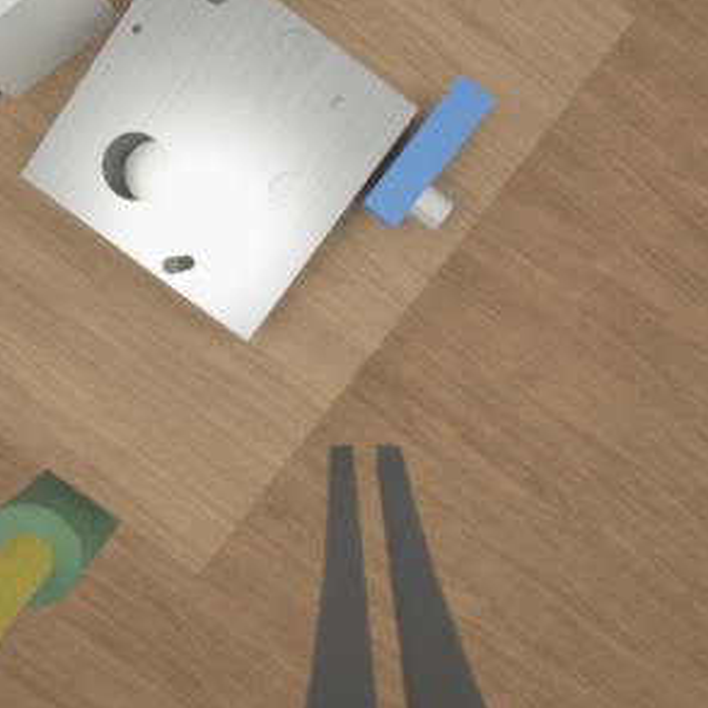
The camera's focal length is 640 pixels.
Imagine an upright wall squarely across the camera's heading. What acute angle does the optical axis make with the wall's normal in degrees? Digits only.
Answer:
79
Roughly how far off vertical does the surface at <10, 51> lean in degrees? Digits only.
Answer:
0
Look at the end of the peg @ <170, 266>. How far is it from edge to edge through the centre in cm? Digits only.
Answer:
1.2
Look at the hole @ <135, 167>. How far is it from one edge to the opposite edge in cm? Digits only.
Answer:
4.7
